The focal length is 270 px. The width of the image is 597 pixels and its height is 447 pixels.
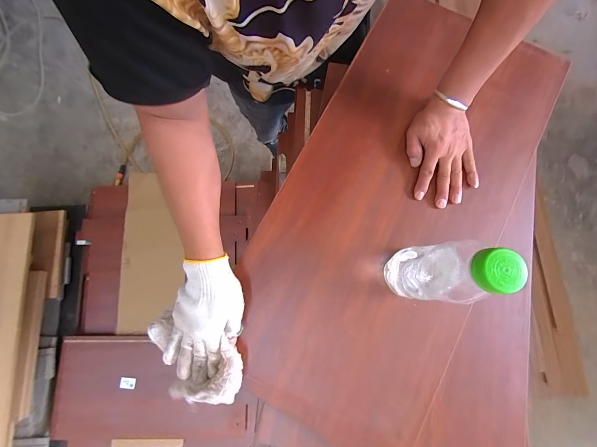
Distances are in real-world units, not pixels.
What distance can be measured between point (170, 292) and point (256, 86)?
1012 mm

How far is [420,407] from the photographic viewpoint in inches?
16.26

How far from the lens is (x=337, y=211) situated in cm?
46.4

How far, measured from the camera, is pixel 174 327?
41.3 cm

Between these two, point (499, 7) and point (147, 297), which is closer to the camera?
point (499, 7)

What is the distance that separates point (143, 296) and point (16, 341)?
448mm

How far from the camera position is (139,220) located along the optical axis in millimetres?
1203

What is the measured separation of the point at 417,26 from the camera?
0.528 metres

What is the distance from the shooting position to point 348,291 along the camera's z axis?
44.1cm

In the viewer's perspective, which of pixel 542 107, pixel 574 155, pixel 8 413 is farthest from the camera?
pixel 574 155

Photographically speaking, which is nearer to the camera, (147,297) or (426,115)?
(426,115)

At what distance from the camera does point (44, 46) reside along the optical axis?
1.668 m

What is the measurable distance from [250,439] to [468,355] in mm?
1026

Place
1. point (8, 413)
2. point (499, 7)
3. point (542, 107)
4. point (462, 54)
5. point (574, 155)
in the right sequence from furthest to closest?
1. point (574, 155)
2. point (8, 413)
3. point (542, 107)
4. point (462, 54)
5. point (499, 7)

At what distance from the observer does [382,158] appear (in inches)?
18.91

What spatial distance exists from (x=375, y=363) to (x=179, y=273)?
1.071 meters

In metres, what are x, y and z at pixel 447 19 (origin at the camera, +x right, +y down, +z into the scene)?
(0.292, -0.402, 0.530)

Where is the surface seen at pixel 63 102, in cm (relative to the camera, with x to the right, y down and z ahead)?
(-134.7, -69.1, 154.5)

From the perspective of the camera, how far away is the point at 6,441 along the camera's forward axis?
100.3 cm

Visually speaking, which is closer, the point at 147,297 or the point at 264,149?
the point at 147,297

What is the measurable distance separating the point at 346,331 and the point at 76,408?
1.255m

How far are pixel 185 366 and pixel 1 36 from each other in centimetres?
268.0

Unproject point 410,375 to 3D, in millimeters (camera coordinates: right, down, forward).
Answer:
(175, 238, 422)
